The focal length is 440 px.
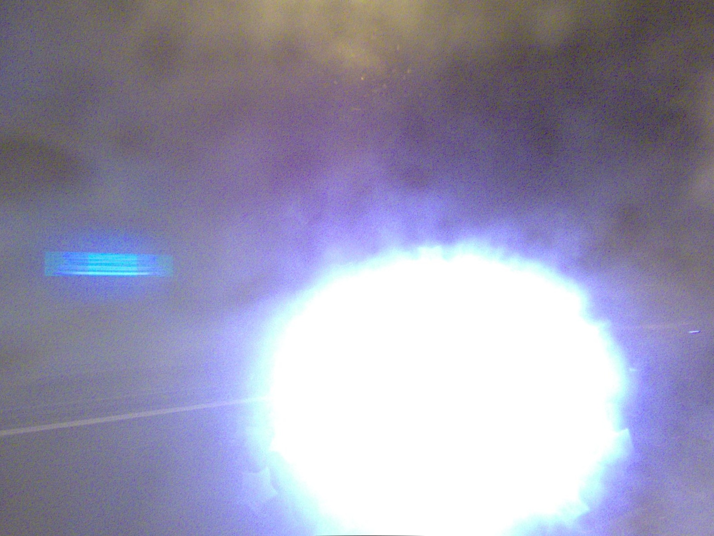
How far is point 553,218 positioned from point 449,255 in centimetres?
332

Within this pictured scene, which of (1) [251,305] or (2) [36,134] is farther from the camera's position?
(1) [251,305]

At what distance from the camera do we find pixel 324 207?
7.17 m

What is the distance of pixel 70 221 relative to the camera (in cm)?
560

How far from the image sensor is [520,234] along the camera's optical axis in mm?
9612

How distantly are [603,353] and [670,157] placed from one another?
1032 centimetres

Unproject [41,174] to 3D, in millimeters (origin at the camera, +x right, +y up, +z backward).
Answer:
(-3807, 1085, -5457)

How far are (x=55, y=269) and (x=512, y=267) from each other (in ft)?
26.5

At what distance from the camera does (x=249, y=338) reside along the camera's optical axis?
6.51 metres

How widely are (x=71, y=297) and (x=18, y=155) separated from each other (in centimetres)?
171

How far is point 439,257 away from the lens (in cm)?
850

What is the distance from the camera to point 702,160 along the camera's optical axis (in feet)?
39.4

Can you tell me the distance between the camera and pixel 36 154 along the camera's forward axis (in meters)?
5.42

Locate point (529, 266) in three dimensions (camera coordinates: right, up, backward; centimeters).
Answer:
(387, 3, -967)

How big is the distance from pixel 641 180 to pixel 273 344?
10.4 meters

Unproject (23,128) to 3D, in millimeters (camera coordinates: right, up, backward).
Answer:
(-3923, 1572, -5326)

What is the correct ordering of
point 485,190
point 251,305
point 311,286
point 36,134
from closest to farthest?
1. point 36,134
2. point 251,305
3. point 311,286
4. point 485,190

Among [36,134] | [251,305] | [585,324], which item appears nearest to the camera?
[585,324]

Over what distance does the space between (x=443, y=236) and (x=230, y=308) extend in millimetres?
4245

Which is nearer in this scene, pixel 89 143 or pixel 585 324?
pixel 585 324

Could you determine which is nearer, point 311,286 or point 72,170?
point 72,170

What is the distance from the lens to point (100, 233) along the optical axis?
5791mm

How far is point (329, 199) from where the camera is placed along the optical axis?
7363mm
